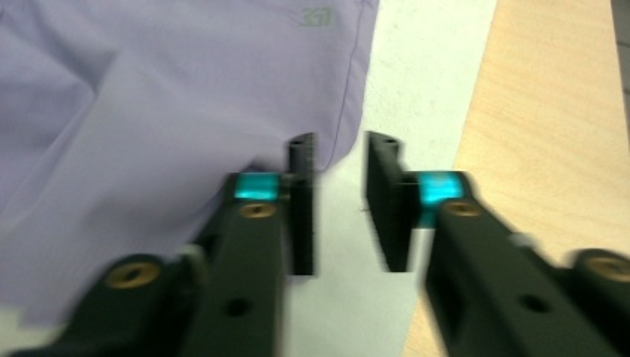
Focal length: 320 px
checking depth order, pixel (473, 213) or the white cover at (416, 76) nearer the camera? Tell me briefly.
Depth-wise, of pixel (473, 213) and the white cover at (416, 76), the nearer is pixel (473, 213).
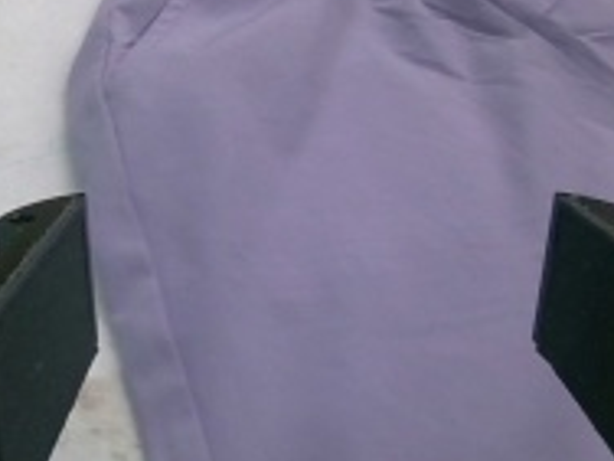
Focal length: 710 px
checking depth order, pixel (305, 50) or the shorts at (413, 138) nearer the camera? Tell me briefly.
Depth-wise, of pixel (305, 50) and the shorts at (413, 138), the nearer is the shorts at (413, 138).
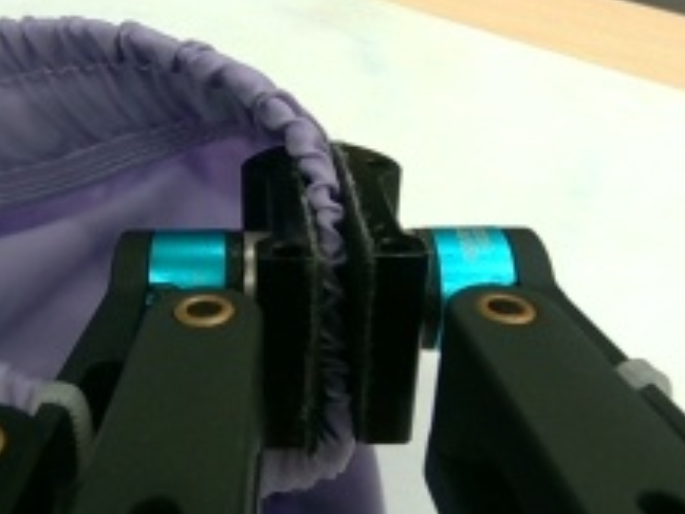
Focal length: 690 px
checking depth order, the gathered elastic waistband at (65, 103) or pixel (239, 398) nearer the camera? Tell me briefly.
Depth-wise, of the gathered elastic waistband at (65, 103) and pixel (239, 398), the nearer is pixel (239, 398).
